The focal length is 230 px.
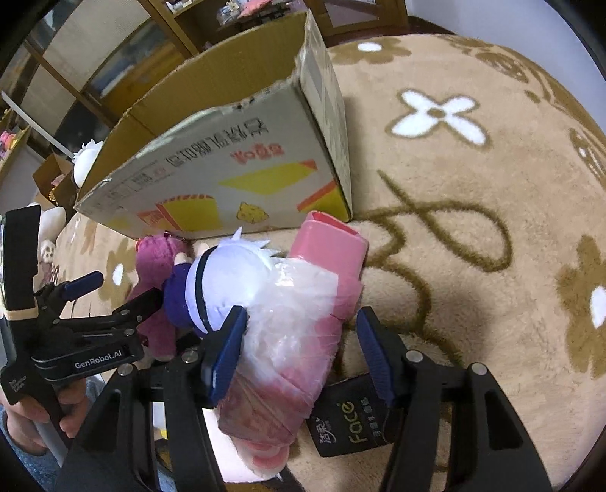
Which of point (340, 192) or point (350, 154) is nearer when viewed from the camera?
point (340, 192)

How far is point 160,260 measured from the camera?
168 mm

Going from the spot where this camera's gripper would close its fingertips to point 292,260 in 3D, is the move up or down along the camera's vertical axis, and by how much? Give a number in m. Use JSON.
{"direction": "up", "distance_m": 0.032}

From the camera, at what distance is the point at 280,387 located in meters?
0.094

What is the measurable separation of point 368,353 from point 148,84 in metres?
1.578

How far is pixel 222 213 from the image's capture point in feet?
0.503

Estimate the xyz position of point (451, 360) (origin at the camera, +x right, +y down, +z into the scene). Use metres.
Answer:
(0.087, 0.064, 0.106)

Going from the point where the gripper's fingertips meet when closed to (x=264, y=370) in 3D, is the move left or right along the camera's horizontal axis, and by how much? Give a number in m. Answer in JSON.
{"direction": "left", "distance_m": 0.018}

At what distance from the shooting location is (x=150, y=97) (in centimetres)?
17.7

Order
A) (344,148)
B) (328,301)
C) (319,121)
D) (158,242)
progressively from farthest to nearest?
1. (158,242)
2. (344,148)
3. (328,301)
4. (319,121)

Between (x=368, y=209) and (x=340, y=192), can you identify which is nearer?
(x=340, y=192)

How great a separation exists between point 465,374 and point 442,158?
0.147 metres

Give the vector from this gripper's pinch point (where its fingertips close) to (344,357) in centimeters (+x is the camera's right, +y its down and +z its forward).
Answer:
(2.4, 2.8, 0.1)

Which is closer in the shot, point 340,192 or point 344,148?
point 340,192

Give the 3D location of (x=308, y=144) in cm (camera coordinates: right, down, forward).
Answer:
(0.2, -4.6, 9.3)

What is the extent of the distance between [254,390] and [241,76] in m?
0.246

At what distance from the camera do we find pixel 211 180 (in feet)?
0.382

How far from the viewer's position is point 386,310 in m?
0.130

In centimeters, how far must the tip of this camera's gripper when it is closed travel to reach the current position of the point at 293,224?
6.7

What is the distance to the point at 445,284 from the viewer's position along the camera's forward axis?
0.120 metres

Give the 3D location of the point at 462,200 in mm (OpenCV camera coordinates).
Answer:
(107, -34, 127)

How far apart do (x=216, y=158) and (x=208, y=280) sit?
6.8 cm

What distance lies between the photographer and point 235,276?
0.126 meters

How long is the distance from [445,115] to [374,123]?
0.068 m

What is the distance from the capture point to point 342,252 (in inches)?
5.15

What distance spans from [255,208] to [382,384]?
0.121 m

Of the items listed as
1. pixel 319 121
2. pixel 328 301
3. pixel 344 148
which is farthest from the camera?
pixel 344 148
